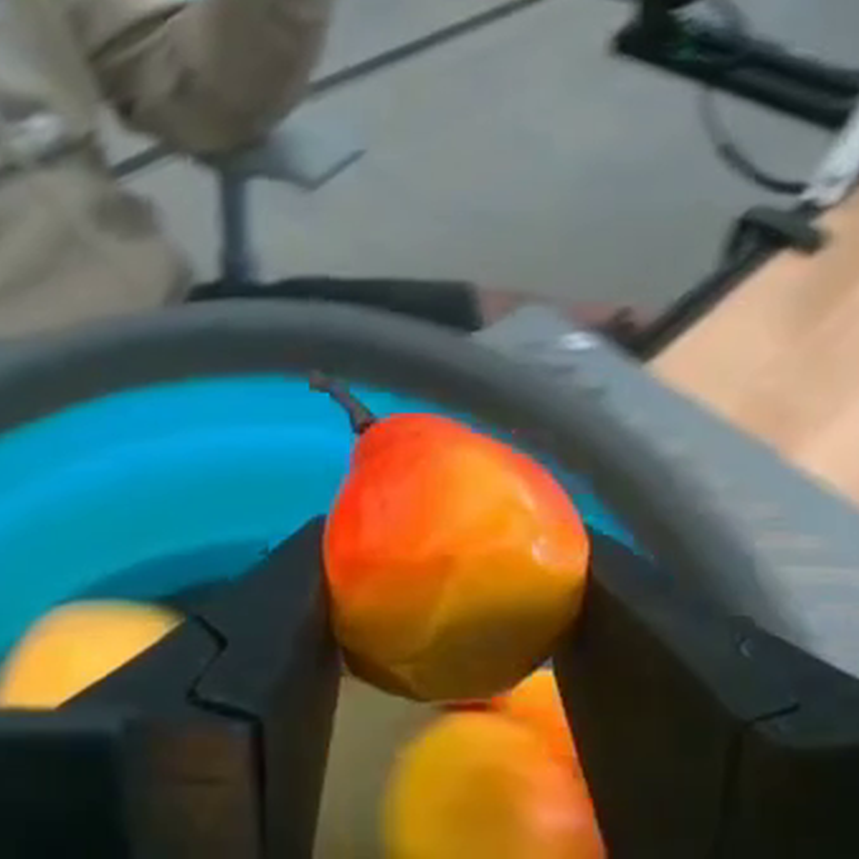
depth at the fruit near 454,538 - 0.084 metres.
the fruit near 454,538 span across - 0.028 metres.
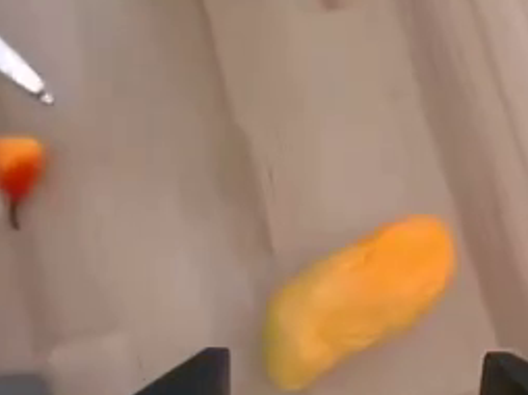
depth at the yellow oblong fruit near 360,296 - 0.340 metres.
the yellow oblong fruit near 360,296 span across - 0.049 metres.
